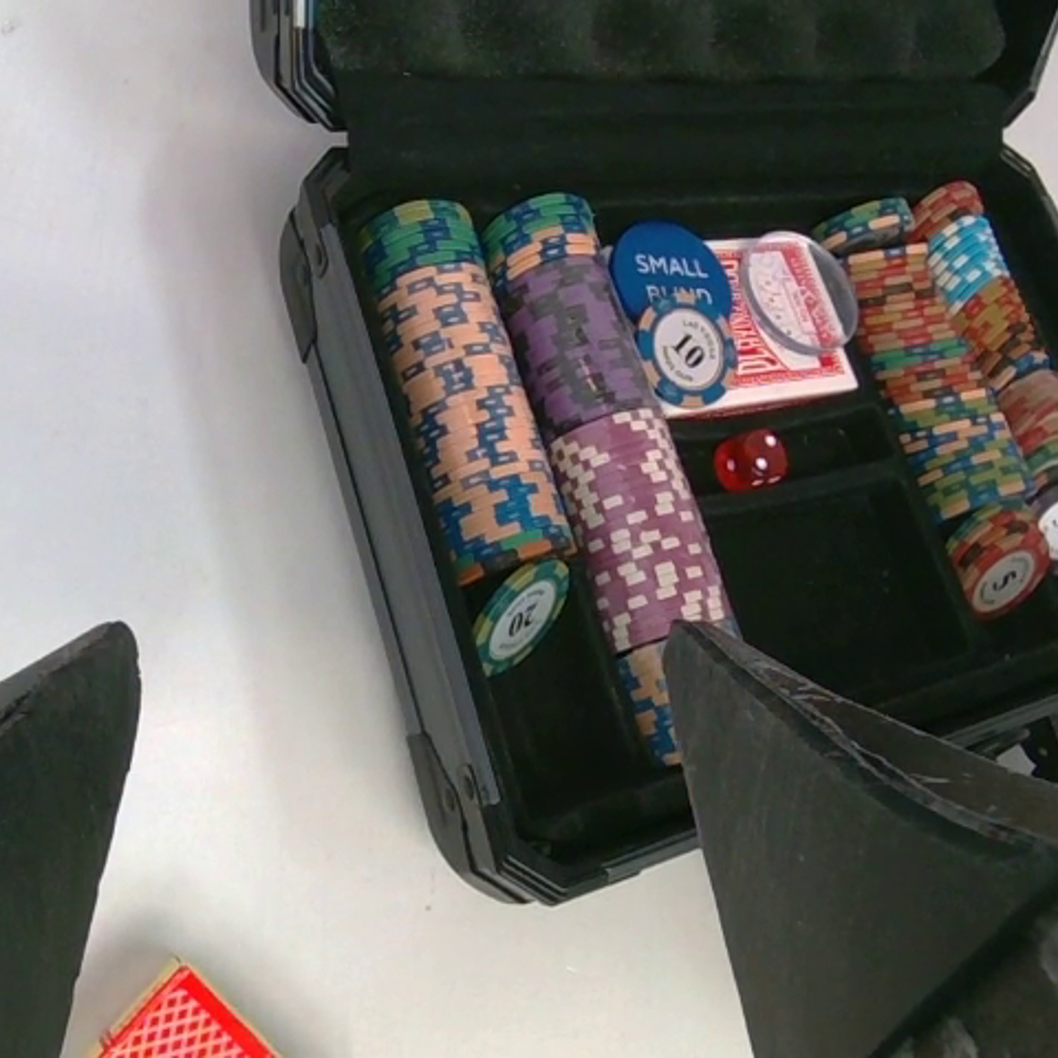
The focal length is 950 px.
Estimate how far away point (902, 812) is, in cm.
7.9
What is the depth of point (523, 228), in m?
0.299
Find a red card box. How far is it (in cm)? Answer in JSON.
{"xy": [779, 320], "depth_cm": 34.1}
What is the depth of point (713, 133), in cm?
32.6
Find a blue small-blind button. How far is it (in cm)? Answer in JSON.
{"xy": [671, 270], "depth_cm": 33.1}
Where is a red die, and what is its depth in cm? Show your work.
Position in the image: (750, 459)
Opposite edges: (715, 469), (786, 452)
Size in the image = √((786 - 715)² + (469 - 452)²) = 73 px
Physical size ≈ 2.5 cm
Distance = focal length · physical size / size in the image = 950 · 2.5 / 73 = 32.5 cm
